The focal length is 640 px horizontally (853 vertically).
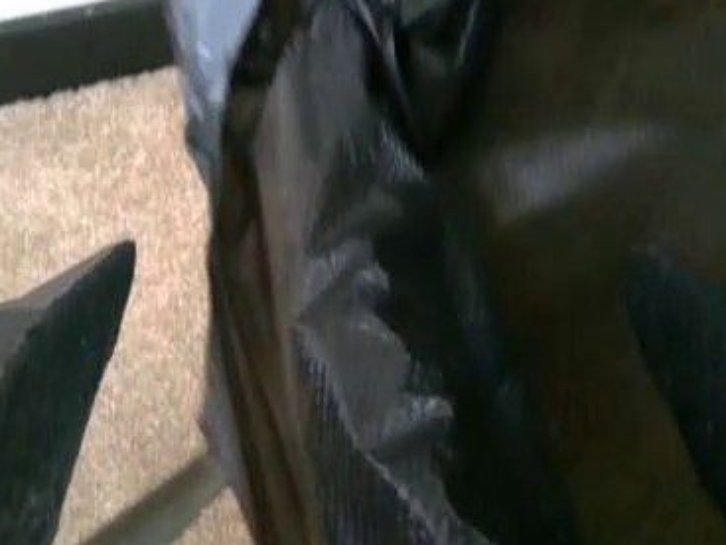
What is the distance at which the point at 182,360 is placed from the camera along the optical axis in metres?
0.395

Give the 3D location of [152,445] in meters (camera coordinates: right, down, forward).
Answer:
(-0.123, 0.076, 0.366)

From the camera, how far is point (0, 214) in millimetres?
417

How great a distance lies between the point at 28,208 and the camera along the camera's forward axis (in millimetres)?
423

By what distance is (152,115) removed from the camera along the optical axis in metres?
0.476

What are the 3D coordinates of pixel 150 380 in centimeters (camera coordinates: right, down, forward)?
(-13.0, 5.0, 38.4)

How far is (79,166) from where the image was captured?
44.5cm

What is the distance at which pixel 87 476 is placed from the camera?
348 mm

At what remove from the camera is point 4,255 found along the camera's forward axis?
40.3cm

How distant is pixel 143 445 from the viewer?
1.198 ft

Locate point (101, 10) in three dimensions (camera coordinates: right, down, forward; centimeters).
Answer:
(-18.8, -14.1, 44.6)

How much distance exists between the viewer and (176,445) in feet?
1.212
